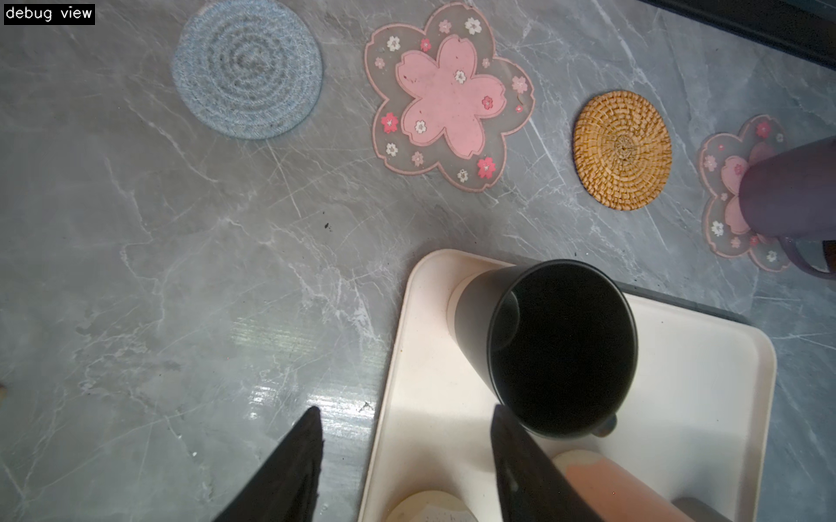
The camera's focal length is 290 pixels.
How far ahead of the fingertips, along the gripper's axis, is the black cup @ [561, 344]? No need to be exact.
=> 10 cm
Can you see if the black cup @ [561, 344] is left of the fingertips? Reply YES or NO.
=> NO
